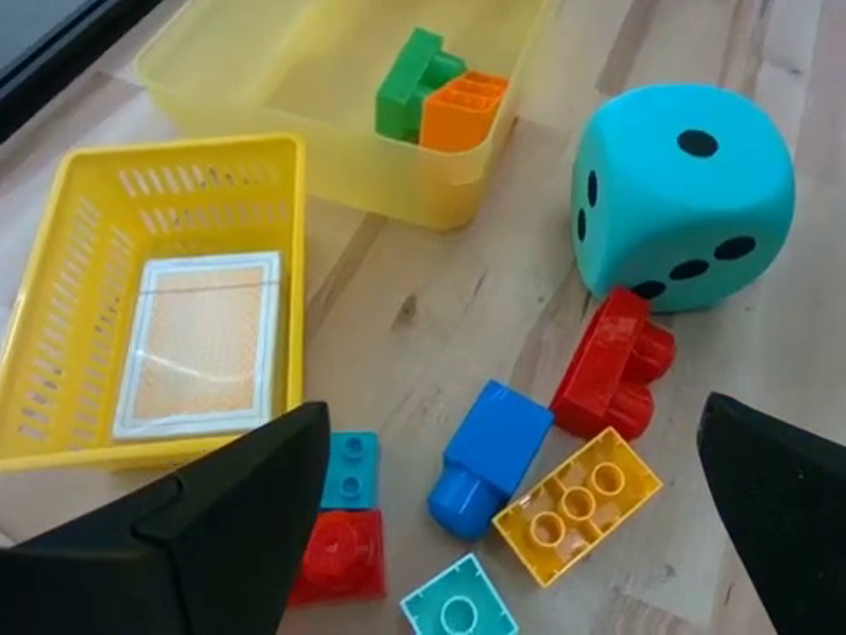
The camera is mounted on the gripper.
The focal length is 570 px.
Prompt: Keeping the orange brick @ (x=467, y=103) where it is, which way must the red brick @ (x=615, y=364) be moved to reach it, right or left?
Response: left

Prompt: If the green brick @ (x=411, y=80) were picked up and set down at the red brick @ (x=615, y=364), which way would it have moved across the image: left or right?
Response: right

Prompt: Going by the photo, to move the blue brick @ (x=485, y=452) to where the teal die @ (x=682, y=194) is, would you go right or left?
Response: right

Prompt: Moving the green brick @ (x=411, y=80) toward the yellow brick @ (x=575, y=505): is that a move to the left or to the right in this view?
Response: right

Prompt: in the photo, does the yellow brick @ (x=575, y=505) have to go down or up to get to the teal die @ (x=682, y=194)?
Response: up

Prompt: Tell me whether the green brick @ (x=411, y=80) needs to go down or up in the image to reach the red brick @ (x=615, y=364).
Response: down

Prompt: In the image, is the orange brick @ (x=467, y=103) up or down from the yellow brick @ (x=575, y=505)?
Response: up

